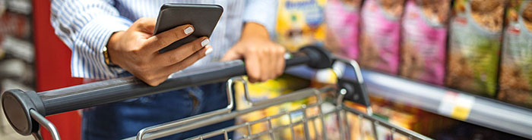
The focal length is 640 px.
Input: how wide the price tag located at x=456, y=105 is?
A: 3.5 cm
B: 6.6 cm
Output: B
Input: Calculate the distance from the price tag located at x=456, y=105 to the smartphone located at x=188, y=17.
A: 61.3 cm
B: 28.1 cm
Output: A
